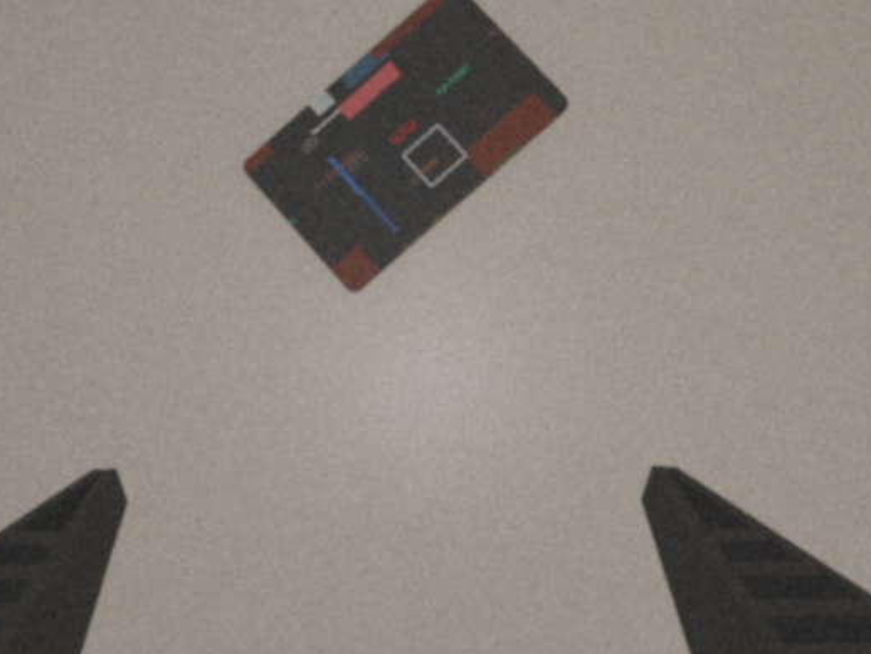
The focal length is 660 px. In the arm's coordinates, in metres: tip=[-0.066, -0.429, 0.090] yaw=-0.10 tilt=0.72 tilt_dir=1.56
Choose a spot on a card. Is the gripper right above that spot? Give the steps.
Card: pixel (404, 137)
Going straight down, the gripper lands at: (408, 459)
Gap right in the image ≈ -0.001 m
Gap up in the image ≈ 0.096 m
Image right, in the arm's axes = (cos(yaw), sin(yaw)) = (cos(-0.10), sin(-0.10)) = (0.995, -0.100)
Image up, in the arm's axes = (-sin(yaw), cos(yaw)) = (0.100, 0.995)
Move = gap right × image right + gap up × image up = -0.001 × (0.995, -0.100) + 0.096 × (0.100, 0.995) = (0.009, 0.096) m
Target = tip + move = (-0.066, -0.429) + (0.009, 0.096) = (-0.057, -0.333) m
Length of the move = √(0.009² + 0.096²) = 0.096 m
Lined up (within 0.02 m)? 0.096 ≥ 0.02, so no
